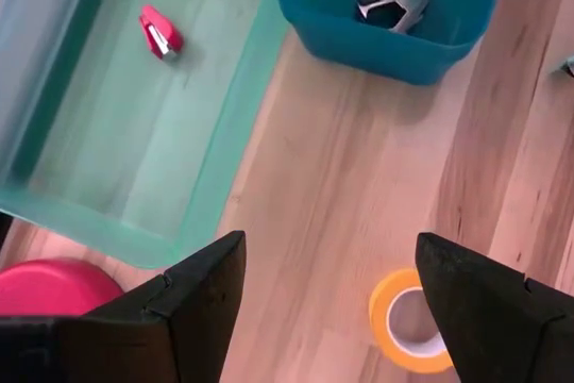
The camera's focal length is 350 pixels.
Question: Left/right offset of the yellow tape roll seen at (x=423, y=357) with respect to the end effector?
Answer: 6.3 centimeters to the right

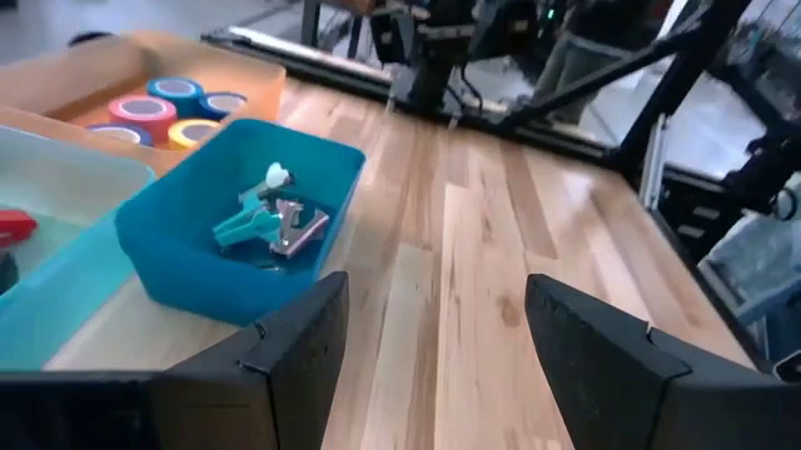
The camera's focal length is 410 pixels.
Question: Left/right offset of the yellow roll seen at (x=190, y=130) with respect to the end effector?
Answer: 23.1 centimeters to the left

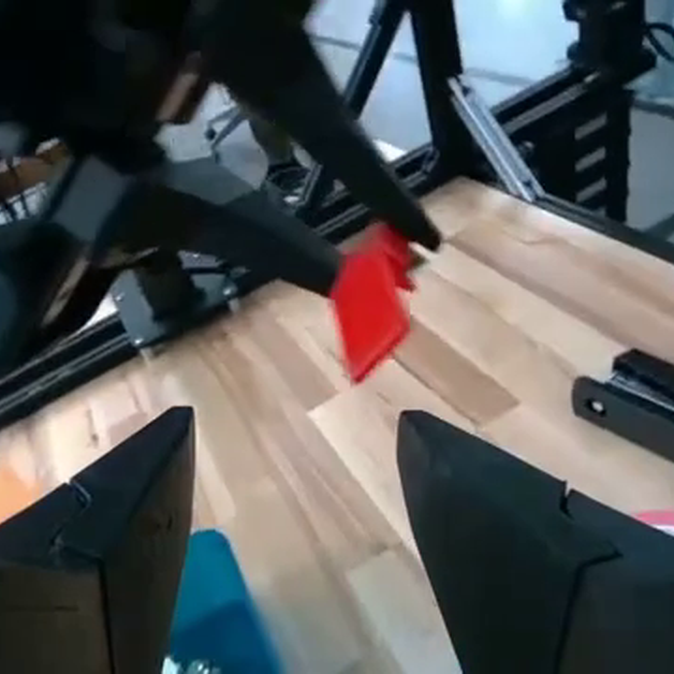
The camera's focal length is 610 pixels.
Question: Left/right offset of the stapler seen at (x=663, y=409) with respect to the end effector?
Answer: 24.4 centimeters to the right

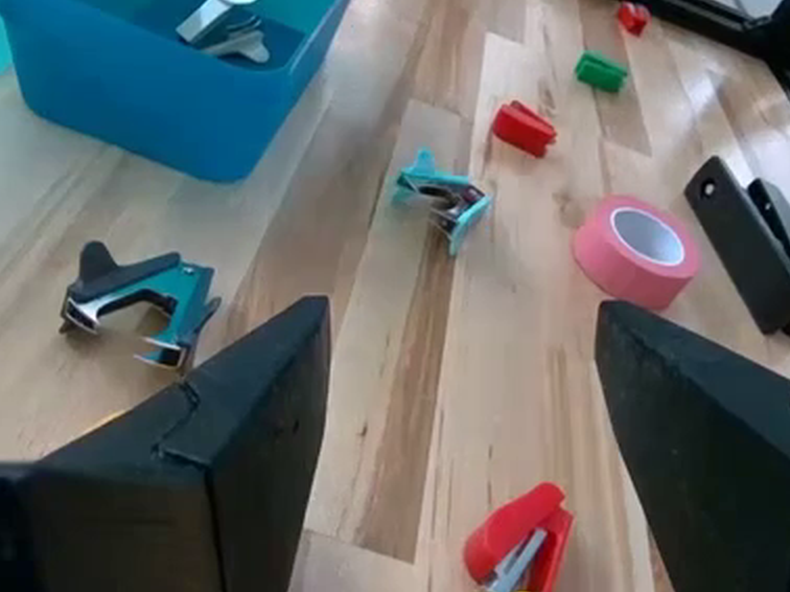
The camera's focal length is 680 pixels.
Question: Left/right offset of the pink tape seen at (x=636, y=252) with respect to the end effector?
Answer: 10.5 centimeters to the right

